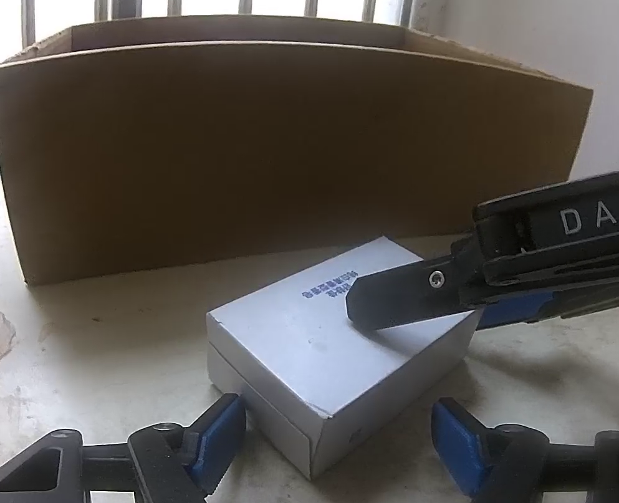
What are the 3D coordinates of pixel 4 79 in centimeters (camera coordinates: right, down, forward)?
(-12.8, -7.4, 15.5)

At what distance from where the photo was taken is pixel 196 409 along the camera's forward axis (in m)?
0.163

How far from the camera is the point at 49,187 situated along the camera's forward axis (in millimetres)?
187

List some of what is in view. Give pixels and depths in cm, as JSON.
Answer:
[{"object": "small white rectangular cardboard box", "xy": [338, 350], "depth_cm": 13.8}]

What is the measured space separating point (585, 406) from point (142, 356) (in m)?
0.194

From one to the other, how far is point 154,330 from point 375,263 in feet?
0.331

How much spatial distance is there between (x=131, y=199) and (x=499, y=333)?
7.35 inches

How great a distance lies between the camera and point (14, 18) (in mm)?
552

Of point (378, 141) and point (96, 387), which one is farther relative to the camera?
point (378, 141)

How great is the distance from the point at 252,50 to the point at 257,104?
2.5 cm

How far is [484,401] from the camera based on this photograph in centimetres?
16.7

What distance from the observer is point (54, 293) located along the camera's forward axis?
213mm

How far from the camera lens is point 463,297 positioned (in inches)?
4.94

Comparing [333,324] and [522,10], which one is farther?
[522,10]

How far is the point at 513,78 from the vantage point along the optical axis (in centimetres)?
23.0

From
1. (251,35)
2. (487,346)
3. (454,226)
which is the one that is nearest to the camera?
(487,346)

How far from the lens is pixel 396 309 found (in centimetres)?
13.7

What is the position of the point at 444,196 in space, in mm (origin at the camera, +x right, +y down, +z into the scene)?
(78, -33, 263)
